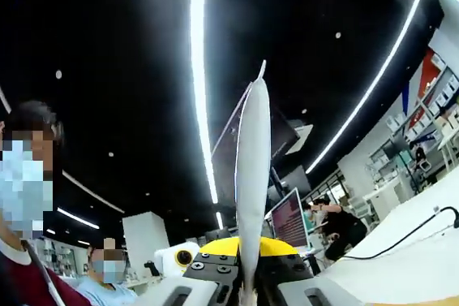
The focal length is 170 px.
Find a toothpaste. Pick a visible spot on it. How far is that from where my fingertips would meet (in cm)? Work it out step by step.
Where the fingertips would meet: at (263, 229), depth ≈ 12.8 cm
Toothpaste: at (251, 192), depth ≈ 6.7 cm
Ahead = object depth - fingertip depth = 6.7 - 12.8 = -6.1 cm
Right of the fingertips ≈ -1.0 cm
Down from the fingertips ≈ -4.2 cm
Straight-line distance = √(ahead² + right² + down²) = √((-6.1)² + (-1.0)² + (-4.2)²) = 7.5 cm
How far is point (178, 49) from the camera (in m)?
1.578
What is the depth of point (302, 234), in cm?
57.2
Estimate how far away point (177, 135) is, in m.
2.624
